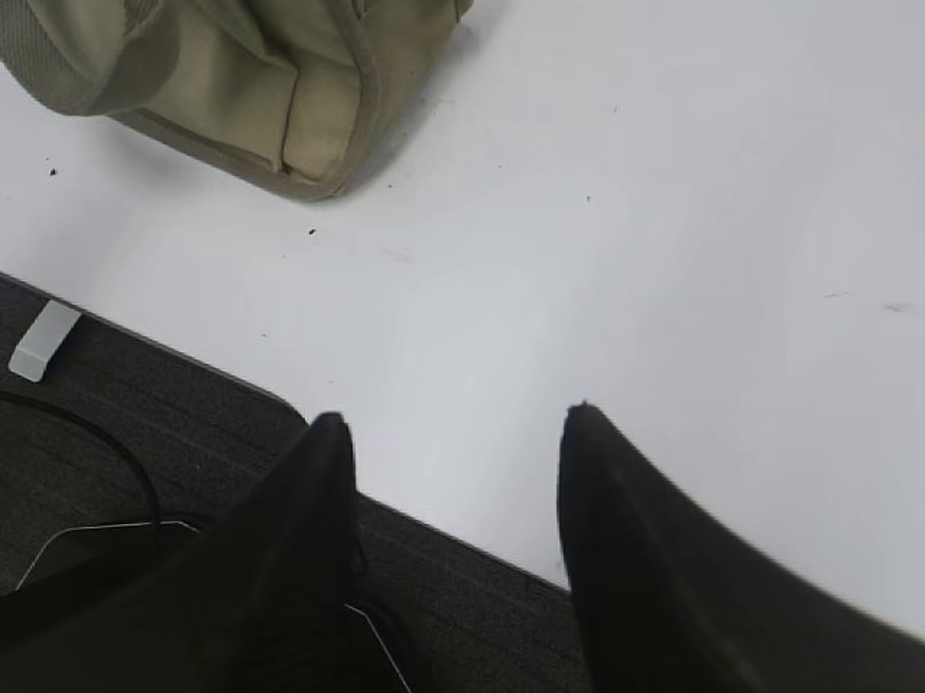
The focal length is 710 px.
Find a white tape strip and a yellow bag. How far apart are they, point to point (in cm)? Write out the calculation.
White tape strip: at (44, 340), depth ≈ 102.7 cm
Yellow bag: at (218, 74), depth ≈ 33.8 cm
Difference in the image plane ≈ 50.9 cm
Depth difference = 102.7 − 33.8 = 68.9 cm
Distance = √(difference in the image plane² + depth difference²) = √(50.9² + 68.9²) = 85.7 cm
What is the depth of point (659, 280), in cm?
35.1
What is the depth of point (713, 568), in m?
0.074
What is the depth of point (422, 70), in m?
0.387
